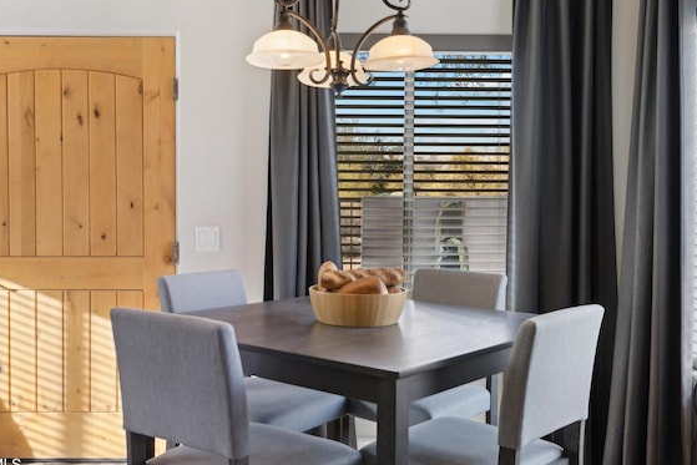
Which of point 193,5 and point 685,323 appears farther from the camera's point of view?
point 193,5

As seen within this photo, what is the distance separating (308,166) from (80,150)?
1083 millimetres

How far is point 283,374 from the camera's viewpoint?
1.84 meters

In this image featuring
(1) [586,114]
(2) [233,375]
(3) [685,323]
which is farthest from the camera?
(1) [586,114]

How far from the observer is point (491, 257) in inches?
133

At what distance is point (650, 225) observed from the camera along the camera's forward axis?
108 inches

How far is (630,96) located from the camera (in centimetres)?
314

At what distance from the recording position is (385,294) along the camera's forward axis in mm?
2089

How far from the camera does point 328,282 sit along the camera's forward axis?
7.00 feet

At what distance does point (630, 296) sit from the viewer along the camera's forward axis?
9.41 ft

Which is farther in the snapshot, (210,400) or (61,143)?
(61,143)

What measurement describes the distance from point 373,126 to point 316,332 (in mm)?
1561

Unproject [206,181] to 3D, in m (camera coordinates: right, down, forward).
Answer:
(-0.68, -0.24, 3.25)

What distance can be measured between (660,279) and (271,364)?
161cm

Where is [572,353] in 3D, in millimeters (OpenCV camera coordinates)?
(611, 329, 1893)

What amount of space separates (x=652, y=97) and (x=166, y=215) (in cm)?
217

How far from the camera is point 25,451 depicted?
3.21 meters

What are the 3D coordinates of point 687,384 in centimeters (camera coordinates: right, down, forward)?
(126, 56, 259)

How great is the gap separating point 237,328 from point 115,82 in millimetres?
1679

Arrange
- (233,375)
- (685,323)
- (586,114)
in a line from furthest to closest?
(586,114) → (685,323) → (233,375)

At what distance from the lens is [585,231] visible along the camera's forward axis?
312 centimetres

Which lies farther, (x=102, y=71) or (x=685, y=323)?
(x=102, y=71)

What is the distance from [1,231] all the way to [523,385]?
2542 mm
